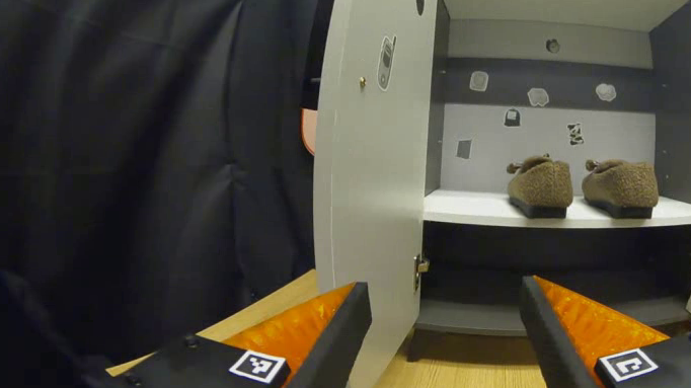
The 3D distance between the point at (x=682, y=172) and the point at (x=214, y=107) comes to 122.5 cm.
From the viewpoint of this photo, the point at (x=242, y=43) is 95.9 cm away.
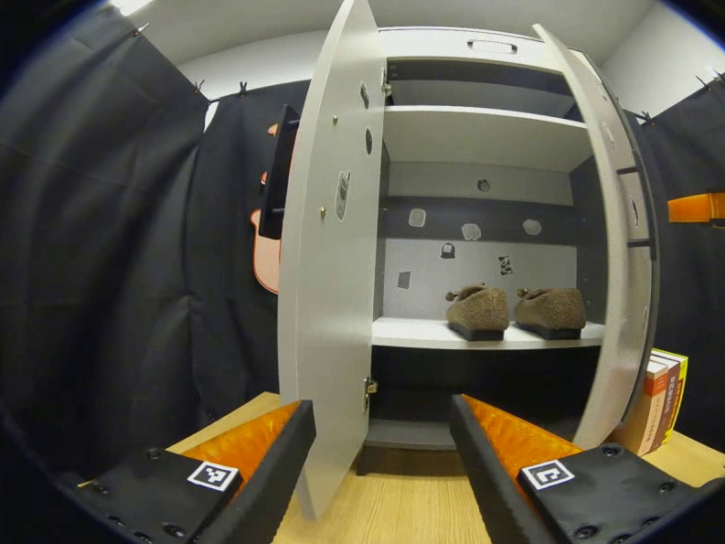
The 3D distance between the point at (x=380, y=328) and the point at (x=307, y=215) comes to 35.2 cm.
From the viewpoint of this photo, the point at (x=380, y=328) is 50.6 cm away.
